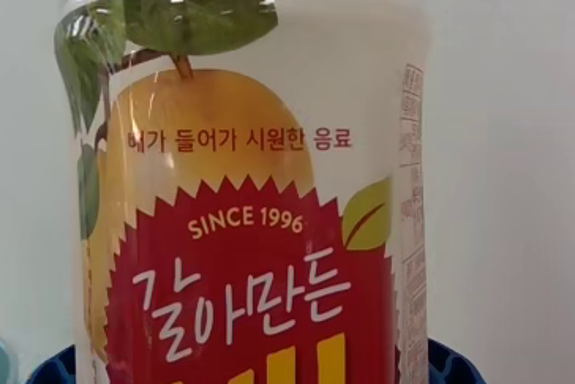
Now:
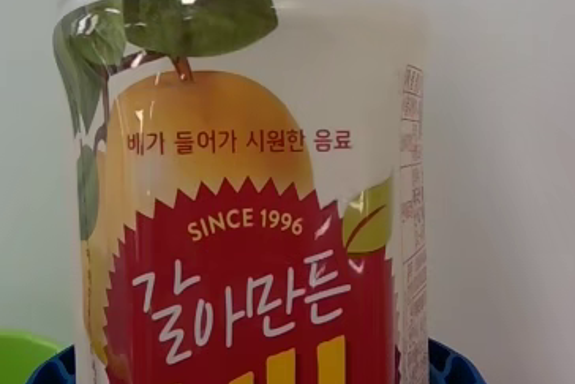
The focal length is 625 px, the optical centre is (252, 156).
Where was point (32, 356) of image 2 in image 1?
out of view
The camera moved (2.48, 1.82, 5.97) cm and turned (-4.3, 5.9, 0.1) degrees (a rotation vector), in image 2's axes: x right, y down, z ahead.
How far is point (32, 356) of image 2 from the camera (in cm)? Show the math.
Match in image 1: out of view, so can't triangulate
Depth by eye ≈ 28.8 cm
